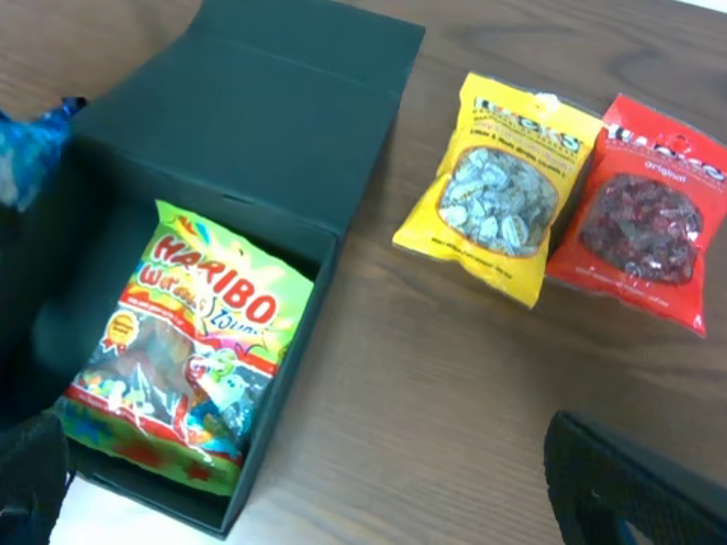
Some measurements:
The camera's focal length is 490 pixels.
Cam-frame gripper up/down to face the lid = up
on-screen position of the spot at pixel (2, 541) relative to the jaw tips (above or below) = below
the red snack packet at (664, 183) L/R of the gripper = right
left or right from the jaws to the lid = left
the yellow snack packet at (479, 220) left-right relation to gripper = right
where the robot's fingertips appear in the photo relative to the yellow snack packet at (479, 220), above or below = below
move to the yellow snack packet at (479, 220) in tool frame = 5.1 inches to the right, 1.7 inches down, 10.6 inches forward
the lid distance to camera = 14.6 inches
